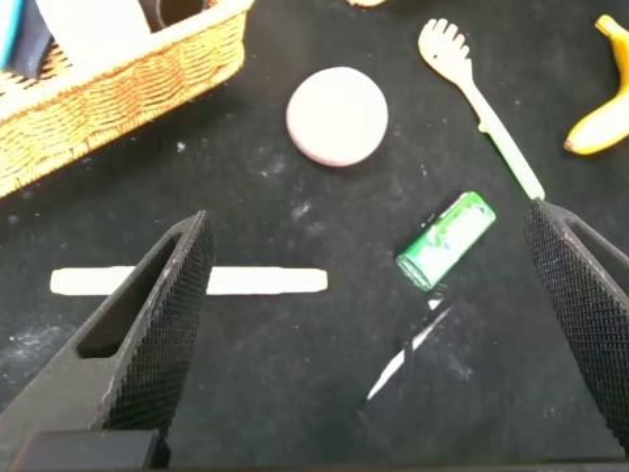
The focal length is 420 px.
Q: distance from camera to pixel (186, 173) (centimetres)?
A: 28 centimetres
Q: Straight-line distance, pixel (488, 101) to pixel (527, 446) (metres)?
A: 0.28 metres
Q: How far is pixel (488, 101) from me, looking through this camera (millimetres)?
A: 365 millimetres
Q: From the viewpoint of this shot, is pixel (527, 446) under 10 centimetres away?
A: no
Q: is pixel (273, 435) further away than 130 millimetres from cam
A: yes
